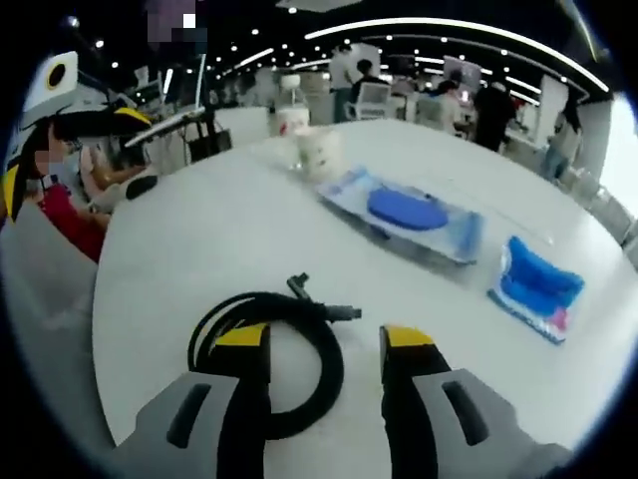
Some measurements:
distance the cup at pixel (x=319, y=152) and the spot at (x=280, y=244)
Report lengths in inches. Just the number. 6.2
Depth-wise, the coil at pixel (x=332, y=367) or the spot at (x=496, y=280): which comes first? coil at pixel (x=332, y=367)
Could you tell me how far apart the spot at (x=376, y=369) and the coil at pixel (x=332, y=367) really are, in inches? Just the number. 1.2
